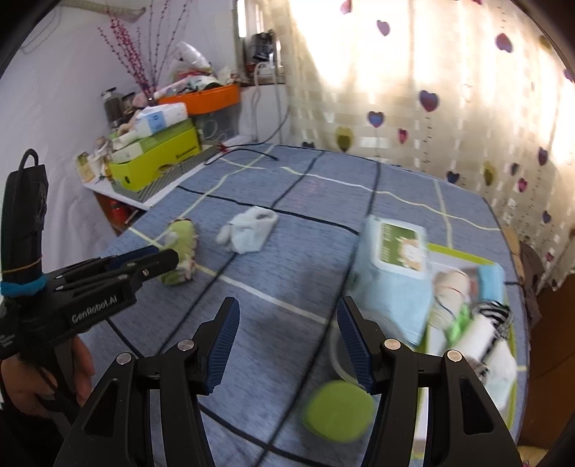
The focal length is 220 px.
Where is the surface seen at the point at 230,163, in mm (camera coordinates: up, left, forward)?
(219, 151, 558)

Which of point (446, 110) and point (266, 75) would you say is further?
point (266, 75)

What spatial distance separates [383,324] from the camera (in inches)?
7.04

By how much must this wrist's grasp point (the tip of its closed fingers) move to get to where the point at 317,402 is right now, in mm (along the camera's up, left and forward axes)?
(-84, -22, 7)

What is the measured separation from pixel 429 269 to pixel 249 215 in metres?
0.251

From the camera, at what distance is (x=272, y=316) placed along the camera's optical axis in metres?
0.253

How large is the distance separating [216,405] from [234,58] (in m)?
0.926

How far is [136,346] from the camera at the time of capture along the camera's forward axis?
0.711 feet

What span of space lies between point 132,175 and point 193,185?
0.630 ft

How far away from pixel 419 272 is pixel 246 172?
1.413 feet

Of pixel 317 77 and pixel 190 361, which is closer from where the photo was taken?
pixel 190 361

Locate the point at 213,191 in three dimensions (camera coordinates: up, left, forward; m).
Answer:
(0.116, 0.161, 0.458)

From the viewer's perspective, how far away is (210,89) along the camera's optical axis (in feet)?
1.750

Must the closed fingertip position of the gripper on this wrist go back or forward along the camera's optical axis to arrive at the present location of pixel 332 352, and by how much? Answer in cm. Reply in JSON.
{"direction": "forward", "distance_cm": 3.9}

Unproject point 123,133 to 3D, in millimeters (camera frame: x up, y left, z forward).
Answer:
(428, 633, 601)

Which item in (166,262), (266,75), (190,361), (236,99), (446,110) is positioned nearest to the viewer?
(190,361)

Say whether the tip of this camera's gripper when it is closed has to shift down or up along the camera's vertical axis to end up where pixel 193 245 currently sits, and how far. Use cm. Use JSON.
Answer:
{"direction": "up", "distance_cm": 3.5}

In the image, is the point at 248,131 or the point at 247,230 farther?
the point at 248,131

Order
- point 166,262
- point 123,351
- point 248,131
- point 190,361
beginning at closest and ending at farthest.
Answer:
1. point 190,361
2. point 166,262
3. point 123,351
4. point 248,131

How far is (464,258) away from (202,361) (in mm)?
365

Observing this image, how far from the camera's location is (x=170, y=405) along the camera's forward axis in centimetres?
4.5

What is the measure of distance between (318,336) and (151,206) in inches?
18.62

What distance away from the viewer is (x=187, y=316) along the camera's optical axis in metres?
0.253

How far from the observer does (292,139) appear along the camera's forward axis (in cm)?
62.2

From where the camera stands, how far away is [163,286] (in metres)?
0.286

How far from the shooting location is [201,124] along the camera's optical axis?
0.634m

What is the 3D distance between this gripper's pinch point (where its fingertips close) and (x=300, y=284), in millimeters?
156
